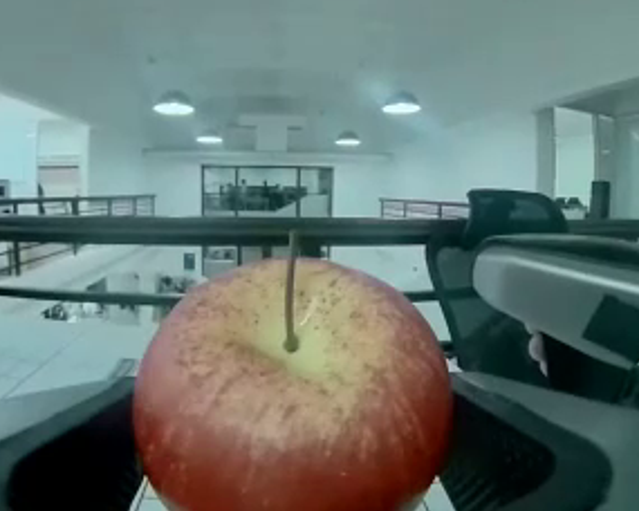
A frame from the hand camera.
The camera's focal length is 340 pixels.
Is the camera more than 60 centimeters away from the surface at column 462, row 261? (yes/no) Yes.
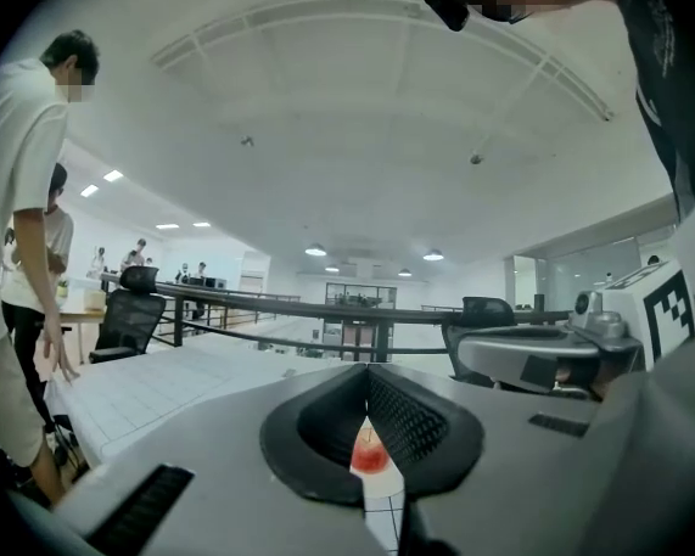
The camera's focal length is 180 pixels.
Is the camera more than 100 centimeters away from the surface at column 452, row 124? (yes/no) Yes.
